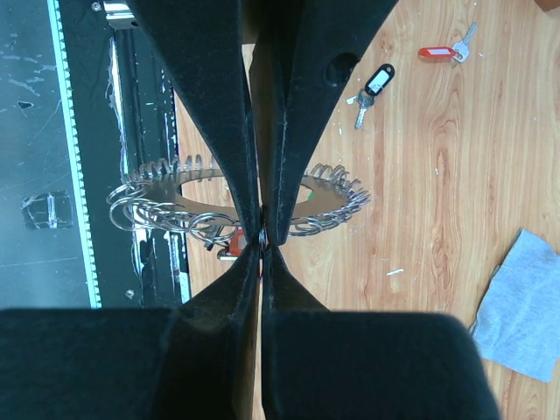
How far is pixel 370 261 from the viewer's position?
492 millimetres

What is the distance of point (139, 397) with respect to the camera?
29 millimetres

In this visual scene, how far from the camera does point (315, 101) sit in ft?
0.282

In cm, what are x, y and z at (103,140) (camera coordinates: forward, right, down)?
(41.6, -21.4, -8.3)

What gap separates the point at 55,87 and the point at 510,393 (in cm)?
81.6

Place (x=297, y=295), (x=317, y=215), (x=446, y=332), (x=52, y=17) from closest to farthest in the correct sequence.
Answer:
(x=446, y=332) → (x=297, y=295) → (x=317, y=215) → (x=52, y=17)

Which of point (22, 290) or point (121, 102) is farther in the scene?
point (22, 290)

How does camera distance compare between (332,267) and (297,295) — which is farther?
(332,267)

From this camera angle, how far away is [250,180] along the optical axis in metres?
0.105

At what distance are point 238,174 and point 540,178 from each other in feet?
1.871

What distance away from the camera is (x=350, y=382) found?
29mm

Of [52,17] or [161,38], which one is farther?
[52,17]

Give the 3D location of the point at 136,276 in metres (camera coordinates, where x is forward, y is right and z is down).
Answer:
(0.451, -0.187, 0.091)

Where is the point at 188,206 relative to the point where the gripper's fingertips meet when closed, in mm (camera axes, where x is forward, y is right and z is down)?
(23, -38, -20)

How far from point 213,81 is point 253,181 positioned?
40mm

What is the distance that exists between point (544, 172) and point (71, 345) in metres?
0.633

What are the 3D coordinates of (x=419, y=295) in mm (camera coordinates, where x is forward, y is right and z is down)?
(512, 215, 132)

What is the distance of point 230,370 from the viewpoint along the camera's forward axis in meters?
0.053

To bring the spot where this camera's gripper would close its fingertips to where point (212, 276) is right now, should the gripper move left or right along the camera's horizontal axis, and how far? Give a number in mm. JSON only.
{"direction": "left", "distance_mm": 83}

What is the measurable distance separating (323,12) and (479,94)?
501 mm

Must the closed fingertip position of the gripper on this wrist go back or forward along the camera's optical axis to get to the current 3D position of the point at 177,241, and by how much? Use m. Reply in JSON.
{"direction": "forward", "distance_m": 0.302}

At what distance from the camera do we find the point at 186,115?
0.424m

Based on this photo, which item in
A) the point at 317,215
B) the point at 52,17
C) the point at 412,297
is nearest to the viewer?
the point at 317,215

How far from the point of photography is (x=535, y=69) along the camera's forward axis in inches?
18.58

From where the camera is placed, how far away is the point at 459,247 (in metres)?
0.506

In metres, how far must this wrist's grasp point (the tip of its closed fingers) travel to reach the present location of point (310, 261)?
0.340
